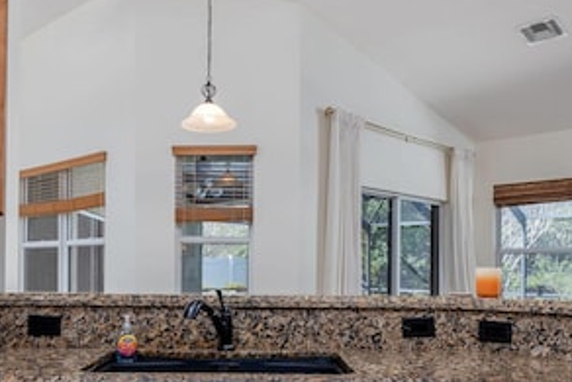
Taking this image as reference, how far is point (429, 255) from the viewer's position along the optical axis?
5762 millimetres

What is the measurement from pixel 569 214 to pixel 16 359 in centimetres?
558

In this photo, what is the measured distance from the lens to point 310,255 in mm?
4177

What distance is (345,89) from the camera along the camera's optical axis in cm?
470

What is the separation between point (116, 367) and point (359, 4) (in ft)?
10.7

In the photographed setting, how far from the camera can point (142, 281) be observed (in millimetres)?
3996

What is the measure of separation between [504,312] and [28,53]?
4846mm

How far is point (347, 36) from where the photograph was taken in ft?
15.5

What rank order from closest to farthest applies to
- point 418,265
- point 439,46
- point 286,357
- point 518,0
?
1. point 286,357
2. point 518,0
3. point 439,46
4. point 418,265

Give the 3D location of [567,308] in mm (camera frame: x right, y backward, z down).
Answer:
(846, -1777, 362)

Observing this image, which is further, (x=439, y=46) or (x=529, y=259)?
(x=529, y=259)

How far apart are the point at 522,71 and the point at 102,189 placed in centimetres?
347

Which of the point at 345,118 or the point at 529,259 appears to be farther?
the point at 529,259

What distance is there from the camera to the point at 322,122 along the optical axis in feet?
14.6

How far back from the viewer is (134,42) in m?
4.29

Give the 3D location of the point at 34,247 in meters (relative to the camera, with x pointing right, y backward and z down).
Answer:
(-2.27, -5.15, 0.52)

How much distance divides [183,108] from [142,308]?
2488 mm

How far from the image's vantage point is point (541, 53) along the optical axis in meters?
4.71

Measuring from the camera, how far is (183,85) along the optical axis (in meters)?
4.25

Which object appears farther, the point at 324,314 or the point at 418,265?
the point at 418,265

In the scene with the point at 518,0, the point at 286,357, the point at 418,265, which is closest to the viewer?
the point at 286,357

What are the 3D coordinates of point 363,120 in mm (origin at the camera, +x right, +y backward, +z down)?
(607, -4810, -533)

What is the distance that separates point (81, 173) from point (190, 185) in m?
1.06
